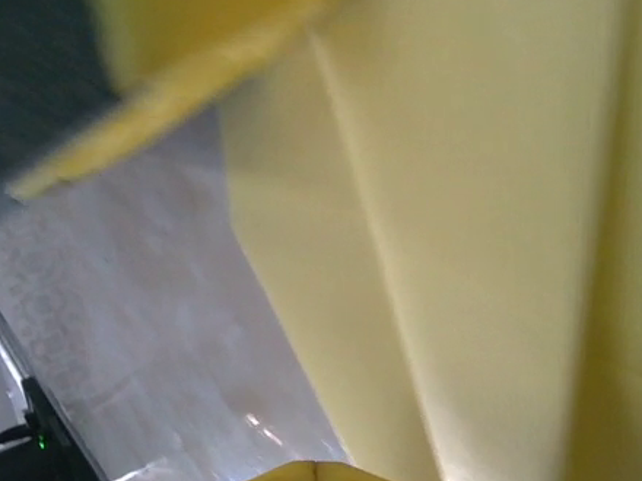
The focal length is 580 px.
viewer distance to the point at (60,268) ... 0.295 m
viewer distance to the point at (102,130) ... 0.070 m
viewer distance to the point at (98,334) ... 0.268 m
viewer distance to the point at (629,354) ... 0.068 m
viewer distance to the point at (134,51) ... 0.062 m
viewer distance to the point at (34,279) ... 0.364 m
